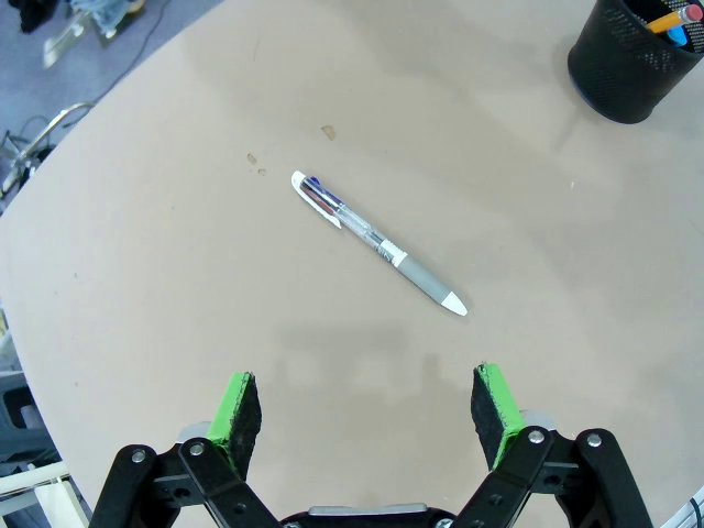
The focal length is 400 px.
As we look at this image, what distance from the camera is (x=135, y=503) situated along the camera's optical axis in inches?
2.92

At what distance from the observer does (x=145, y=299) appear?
27.1cm

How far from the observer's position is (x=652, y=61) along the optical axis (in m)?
0.159

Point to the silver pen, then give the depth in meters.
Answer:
(381,244), 0.242 meters

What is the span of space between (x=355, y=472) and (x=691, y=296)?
269 millimetres

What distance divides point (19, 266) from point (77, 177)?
116 millimetres

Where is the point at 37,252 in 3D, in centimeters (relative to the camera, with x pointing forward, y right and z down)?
(29.5, -29.8, -1.7)

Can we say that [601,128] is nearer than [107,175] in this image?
Yes

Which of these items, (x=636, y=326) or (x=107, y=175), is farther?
(x=107, y=175)

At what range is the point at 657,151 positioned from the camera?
0.228 meters

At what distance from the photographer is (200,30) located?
29.3 centimetres

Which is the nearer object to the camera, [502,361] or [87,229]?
[502,361]

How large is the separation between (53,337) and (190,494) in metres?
0.296

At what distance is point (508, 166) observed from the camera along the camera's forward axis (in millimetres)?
244

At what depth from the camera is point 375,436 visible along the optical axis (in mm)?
238

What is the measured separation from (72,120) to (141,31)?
0.503 m

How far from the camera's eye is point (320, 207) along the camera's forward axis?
0.253 metres

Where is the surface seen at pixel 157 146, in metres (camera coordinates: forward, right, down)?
(0.284, -0.156, -0.099)
